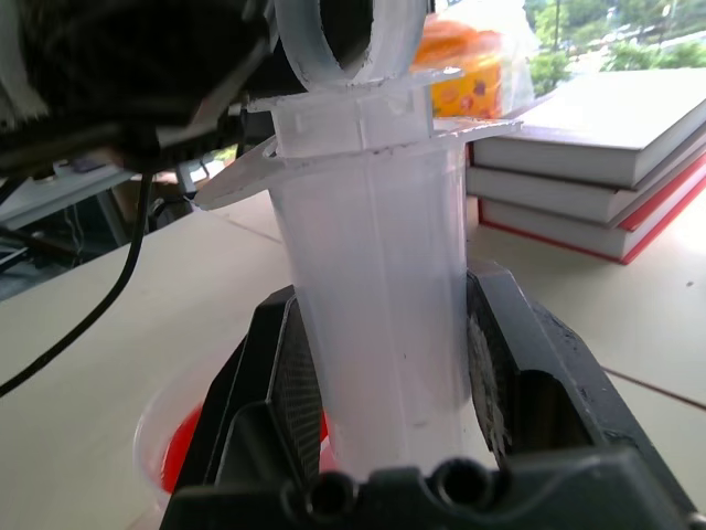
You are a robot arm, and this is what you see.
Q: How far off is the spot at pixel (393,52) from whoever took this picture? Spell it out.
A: Seventy-four millimetres.
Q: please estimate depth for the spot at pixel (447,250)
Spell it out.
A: Seventy-nine millimetres.
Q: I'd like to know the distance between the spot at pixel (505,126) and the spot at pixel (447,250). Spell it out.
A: Twenty-seven millimetres.
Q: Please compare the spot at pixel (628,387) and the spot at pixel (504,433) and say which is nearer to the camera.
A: The spot at pixel (504,433).
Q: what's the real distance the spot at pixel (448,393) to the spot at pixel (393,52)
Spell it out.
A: Sixty-five millimetres.
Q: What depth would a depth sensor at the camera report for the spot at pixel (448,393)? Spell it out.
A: Eighty-eight millimetres.
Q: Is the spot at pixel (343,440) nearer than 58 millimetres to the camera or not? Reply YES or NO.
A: NO.
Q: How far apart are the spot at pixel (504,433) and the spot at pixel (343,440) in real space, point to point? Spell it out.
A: Thirty-eight millimetres.
